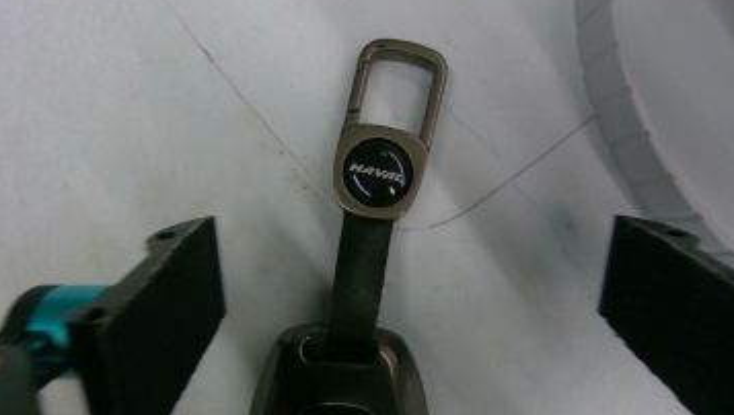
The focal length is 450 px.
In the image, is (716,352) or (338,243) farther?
(338,243)

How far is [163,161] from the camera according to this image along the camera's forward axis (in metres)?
0.110

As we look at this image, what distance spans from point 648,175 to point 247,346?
101 millimetres

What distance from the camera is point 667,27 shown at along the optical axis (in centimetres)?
9.6

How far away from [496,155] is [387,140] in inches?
1.11

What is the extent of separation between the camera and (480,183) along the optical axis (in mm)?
108

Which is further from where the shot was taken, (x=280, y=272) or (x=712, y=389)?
(x=280, y=272)

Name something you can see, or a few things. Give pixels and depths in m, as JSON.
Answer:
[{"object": "key fob", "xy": [340, 405], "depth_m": 0.091}, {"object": "carabiner clip", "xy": [395, 87], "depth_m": 0.109}]

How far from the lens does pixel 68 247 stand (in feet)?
0.360

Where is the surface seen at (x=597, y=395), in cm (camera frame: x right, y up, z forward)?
(5.5, -4.5, 10.5)

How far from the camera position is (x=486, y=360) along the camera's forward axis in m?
0.106

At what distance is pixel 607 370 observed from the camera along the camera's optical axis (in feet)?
0.344

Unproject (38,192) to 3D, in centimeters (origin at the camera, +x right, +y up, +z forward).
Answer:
(-8.3, 0.4, 11.1)

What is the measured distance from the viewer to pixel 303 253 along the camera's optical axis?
4.24 inches

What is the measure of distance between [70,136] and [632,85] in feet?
0.435

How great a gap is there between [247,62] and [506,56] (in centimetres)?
6.3

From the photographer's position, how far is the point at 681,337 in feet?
0.236
